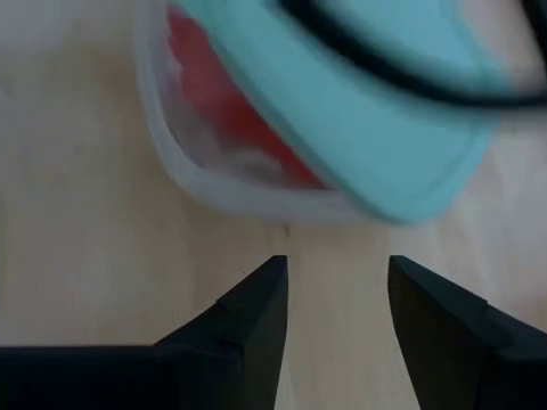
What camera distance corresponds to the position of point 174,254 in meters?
0.197

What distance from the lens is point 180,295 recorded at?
19.2 centimetres

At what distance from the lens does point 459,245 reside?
26.1 centimetres

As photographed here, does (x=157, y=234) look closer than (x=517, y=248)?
Yes

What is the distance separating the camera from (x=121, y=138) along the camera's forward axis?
20.5 centimetres

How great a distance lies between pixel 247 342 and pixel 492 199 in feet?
0.953

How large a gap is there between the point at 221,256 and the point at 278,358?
12.1 cm

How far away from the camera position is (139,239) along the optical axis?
0.636 feet

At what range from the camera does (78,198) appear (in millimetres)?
190

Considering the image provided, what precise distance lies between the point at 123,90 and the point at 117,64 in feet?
0.055

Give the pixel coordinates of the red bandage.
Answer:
(234, 114)

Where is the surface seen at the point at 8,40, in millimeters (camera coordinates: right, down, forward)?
(-136, -85, 201)

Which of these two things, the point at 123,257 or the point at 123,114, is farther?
the point at 123,114

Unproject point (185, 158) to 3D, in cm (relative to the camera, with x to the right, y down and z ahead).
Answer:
(-4.9, -2.6, 21.3)

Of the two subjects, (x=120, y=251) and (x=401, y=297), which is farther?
(x=120, y=251)

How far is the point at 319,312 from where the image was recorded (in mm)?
213

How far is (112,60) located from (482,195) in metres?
0.277

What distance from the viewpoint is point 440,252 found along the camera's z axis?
0.253 metres
